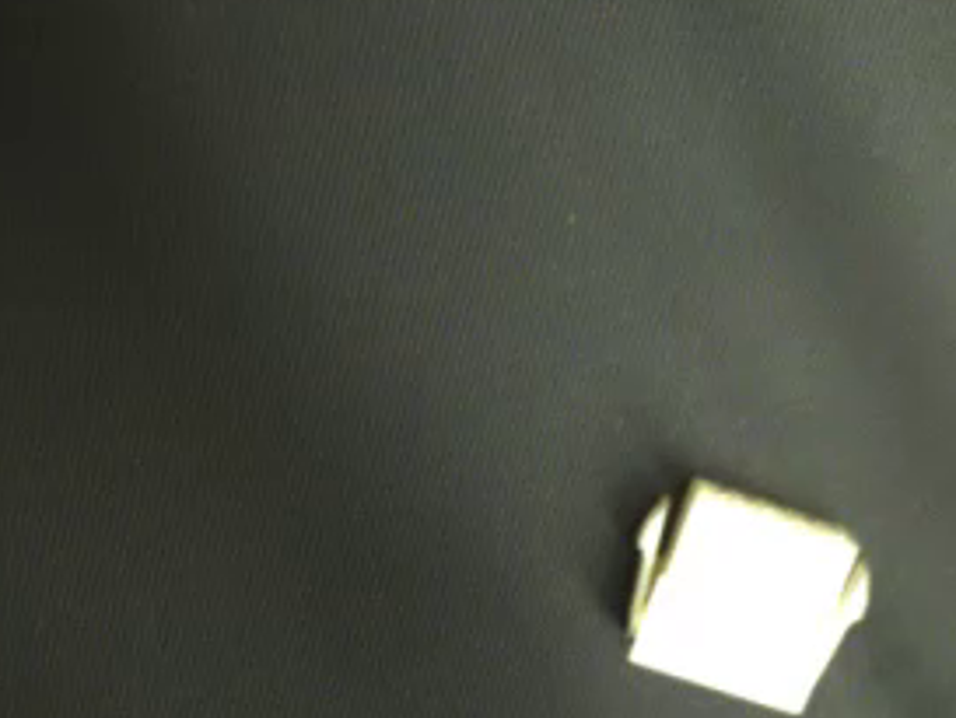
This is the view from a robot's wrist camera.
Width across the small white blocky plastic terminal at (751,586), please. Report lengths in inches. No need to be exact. About 1 inch across.
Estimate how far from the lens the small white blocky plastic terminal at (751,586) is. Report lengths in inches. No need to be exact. 9 inches from the camera.
